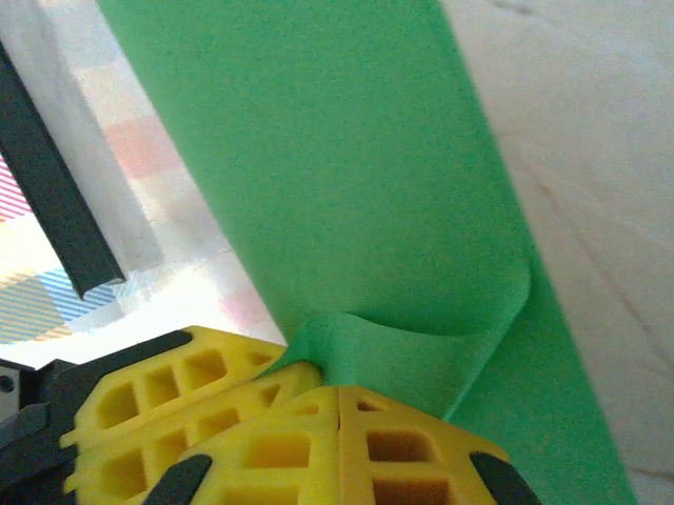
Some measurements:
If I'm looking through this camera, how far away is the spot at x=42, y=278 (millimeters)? 617 mm
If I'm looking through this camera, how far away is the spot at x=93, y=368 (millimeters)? 117 mm
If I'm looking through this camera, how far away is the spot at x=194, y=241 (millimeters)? 174 mm
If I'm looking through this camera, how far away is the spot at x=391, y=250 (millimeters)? 78 mm
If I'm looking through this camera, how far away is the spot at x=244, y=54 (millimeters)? 87 mm
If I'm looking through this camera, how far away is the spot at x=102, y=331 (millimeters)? 681 mm
